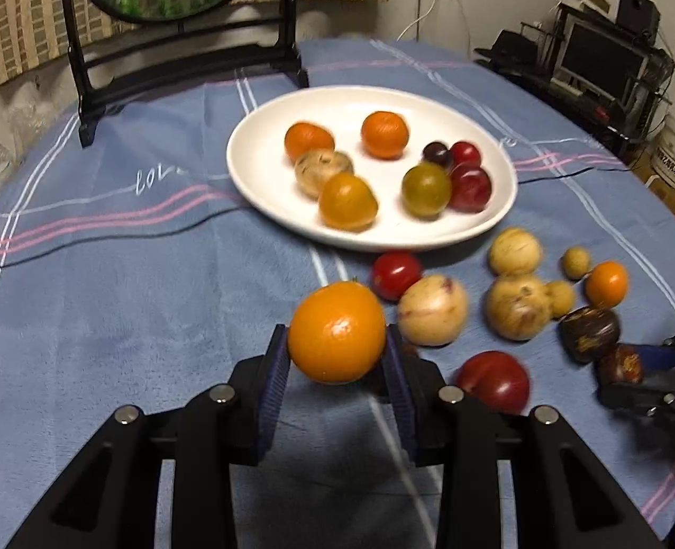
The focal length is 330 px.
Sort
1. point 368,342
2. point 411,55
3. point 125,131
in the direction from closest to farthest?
point 368,342
point 125,131
point 411,55

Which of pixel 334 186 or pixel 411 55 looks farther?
pixel 411 55

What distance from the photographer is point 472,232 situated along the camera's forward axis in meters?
0.197

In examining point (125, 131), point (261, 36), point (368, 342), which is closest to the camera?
point (368, 342)

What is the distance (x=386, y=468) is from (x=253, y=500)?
66 mm

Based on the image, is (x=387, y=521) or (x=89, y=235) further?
(x=89, y=235)

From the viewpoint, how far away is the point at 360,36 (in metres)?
0.989

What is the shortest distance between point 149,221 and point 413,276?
8.29 inches

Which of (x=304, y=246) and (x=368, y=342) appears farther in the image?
(x=304, y=246)

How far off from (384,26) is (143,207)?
1203 millimetres

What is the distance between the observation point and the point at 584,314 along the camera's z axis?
0.171 m

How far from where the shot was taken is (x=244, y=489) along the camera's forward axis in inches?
4.98

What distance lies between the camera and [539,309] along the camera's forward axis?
0.166 meters

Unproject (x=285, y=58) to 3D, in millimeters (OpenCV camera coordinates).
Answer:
(-85, -349, 441)

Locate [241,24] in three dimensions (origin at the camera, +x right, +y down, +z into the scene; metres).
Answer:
(-0.148, -0.379, 0.373)

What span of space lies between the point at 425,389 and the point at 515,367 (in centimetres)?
8.3

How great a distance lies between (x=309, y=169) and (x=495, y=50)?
132.9 cm

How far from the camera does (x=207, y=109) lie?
0.362 meters

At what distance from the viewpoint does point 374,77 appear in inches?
17.53

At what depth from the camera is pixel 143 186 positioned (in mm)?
258

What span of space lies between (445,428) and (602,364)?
17.2 centimetres

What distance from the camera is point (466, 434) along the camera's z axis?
6.4 cm

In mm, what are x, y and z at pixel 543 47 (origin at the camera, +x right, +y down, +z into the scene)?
(975, -1032, 1012)
